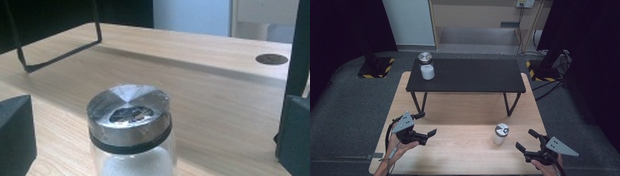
<question>Is the surface at (x=23, y=128) or is the jar at (x=134, y=162) the farther one from the camera?</question>
<answer>the jar at (x=134, y=162)</answer>
<question>What's the range from the camera to the surface at (x=148, y=86), in mm?</question>
<answer>226 millimetres</answer>
<question>Depth ordering question: the surface at (x=281, y=172) in front of the surface at (x=25, y=163) relative to the camera? Reply YES or NO.</question>
<answer>NO</answer>
